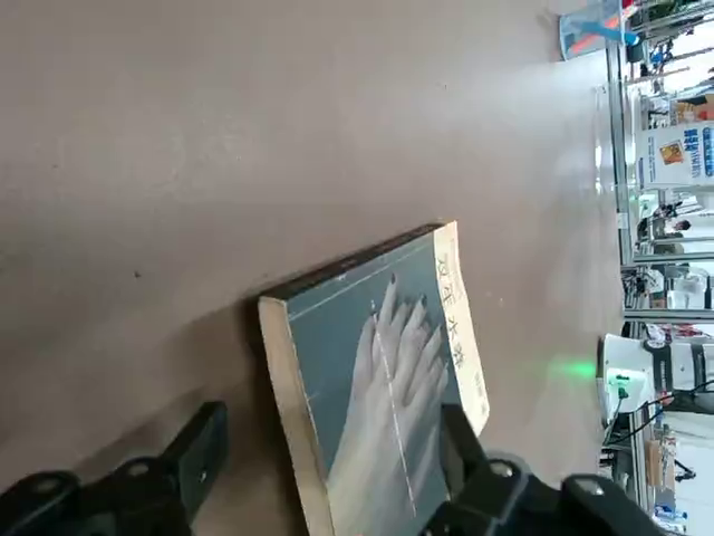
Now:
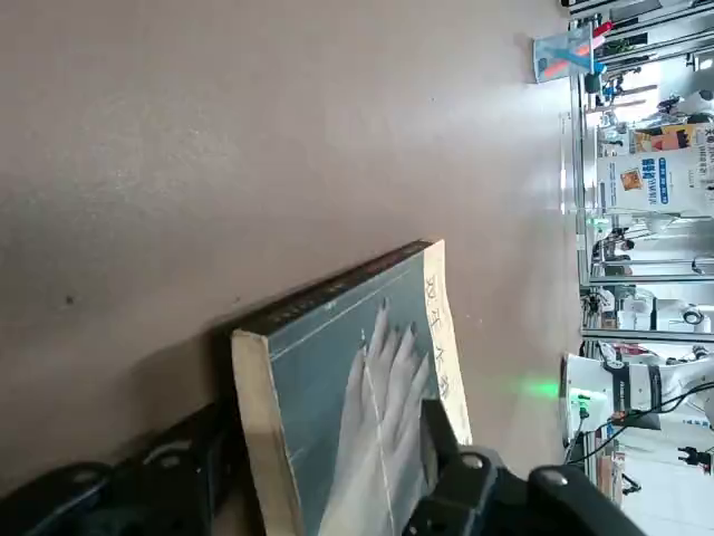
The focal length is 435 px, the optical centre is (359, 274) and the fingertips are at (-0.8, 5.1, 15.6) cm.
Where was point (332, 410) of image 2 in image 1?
[345, 366]
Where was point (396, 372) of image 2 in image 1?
[407, 339]
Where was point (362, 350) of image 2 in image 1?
[372, 317]
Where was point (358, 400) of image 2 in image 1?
[369, 360]
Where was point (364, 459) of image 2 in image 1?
[375, 410]
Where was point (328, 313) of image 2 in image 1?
[340, 284]
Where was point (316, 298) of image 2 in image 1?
[330, 272]
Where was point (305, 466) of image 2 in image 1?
[321, 408]
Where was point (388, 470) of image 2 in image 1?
[400, 423]
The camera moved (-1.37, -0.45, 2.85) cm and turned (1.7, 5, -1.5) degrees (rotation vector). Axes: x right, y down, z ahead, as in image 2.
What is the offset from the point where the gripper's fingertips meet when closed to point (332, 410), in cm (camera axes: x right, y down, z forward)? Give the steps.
In image 1: (345, 366)
Lens distortion: small
Without the rotation = (345, 366) rotated by (-1.7, -5, 1.5) degrees = (304, 379)
Parallax in y = 379 − 410 = -31 px
Pixels from centre = 379 − 274 = 105 px
Depth = (focal length × move down − pixels from centre × move ahead) ÷ parallax = (435 × (-0.45) − 105 × 2.85) ÷ (-31) = (-195.75 − 299.25) ÷ (-31) = -495 ÷ (-31) = 16.0 cm
Right of the camera = (x − centre x) × depth ÷ focal length = (332 − 359) × 16.0 ÷ 435 = -1.0 cm
Down from the camera = (y − centre y) × depth ÷ focal length = (410 − 274) × 16.0 ÷ 435 = 5.0 cm
From the fingertips = (right, down, depth) − fingertips = (-1.0, 5.0, 16.0) − (-0.8, 5.1, 15.6) = (-0.2, -0.1, 0.4) cm
Between the fingers? yes
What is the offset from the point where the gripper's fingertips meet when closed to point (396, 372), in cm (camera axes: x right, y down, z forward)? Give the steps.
In image 1: (407, 339)
Lens distortion: small
Without the rotation = (407, 339) rotated by (-1.7, -5, 1.5) degrees = (367, 353)
Parallax in x = 367 − 396 = -29 px
Pixels from centre = 367 − 359 = 8 px
Depth = (focal length × move right − pixels from centre × move ahead) ÷ parallax = (435 × (-1.37) − 8 × 2.85) ÷ (-29) = (-595.95 − 22.8) ÷ (-29) = -618.75 ÷ (-29) = 21.3 cm
Right of the camera = (x − centre x) × depth ÷ focal length = (396 − 359) × 21.3 ÷ 435 = 1.8 cm
Down from the camera = (y − centre y) × depth ÷ focal length = (372 − 274) × 21.3 ÷ 435 = 4.8 cm
From the fingertips = (right, down, depth) − fingertips = (1.8, 4.8, 21.3) − (-0.8, 5.1, 15.6) = (2.6, -0.3, 5.7) cm
Between the fingers? no
